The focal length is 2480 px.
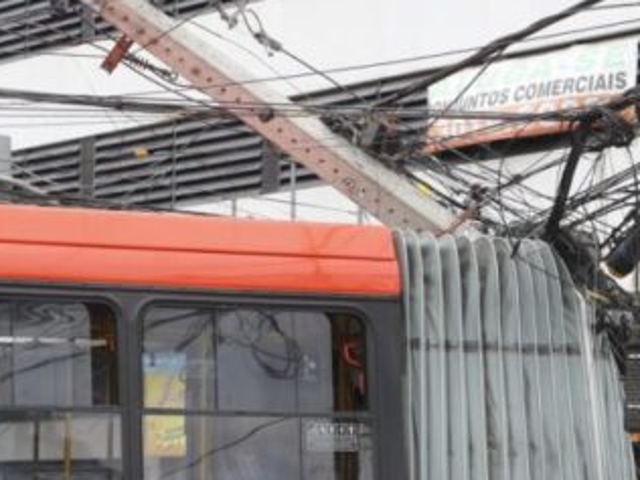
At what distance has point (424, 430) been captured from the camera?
13366 millimetres

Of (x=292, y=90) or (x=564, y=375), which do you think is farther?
(x=292, y=90)

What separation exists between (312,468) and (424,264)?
54.9 inches

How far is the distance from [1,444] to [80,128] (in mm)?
29995

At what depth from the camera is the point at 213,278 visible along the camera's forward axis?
13.0m

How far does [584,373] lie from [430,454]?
3.77 feet

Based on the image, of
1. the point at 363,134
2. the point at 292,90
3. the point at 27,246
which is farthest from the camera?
the point at 292,90

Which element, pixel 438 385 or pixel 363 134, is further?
pixel 363 134

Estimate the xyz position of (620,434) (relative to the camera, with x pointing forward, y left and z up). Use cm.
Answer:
(1391, -169, -109)

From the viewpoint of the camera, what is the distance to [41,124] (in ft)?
137

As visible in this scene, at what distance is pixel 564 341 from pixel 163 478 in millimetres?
2612

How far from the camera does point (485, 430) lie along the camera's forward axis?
13.6 metres

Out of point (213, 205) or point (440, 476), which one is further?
point (213, 205)

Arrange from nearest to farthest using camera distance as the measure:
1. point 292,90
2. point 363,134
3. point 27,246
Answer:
1. point 27,246
2. point 363,134
3. point 292,90

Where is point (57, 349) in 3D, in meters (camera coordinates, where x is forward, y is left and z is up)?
(12.70, 1.35, -0.56)

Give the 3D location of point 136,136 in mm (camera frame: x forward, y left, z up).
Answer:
(41199, 3043, 1713)

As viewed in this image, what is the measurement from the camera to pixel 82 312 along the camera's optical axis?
12759 mm

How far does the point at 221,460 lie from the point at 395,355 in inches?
46.6

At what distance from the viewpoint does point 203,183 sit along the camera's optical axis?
3996cm

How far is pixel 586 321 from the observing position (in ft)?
46.1

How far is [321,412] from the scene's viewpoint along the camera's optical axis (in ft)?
43.2

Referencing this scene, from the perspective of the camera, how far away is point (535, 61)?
35495 millimetres

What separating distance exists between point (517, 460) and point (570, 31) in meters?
20.6
